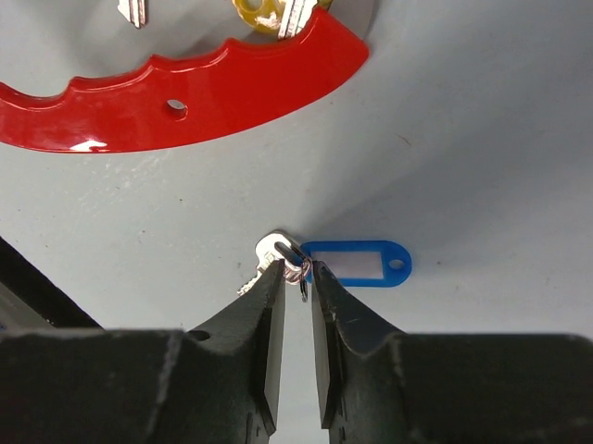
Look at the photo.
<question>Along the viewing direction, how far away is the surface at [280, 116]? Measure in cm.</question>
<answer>Looks like 11.3 cm.</answer>
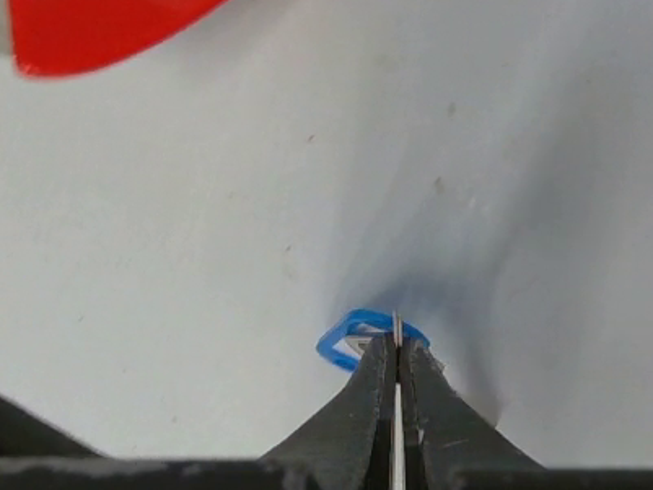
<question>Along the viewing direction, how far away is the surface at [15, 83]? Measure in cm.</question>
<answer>Looks like 22.6 cm.</answer>
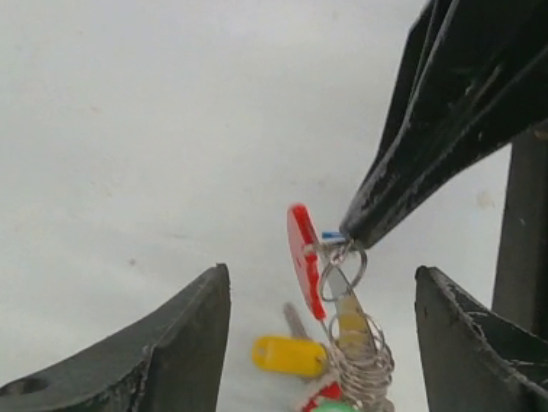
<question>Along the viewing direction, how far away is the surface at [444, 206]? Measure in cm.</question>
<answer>Looks like 40.9 cm.</answer>
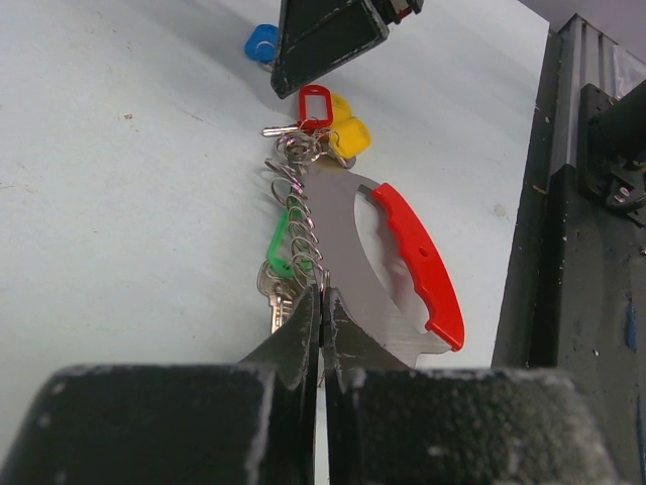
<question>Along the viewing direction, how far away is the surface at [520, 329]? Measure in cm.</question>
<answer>Looks like 25.8 cm.</answer>
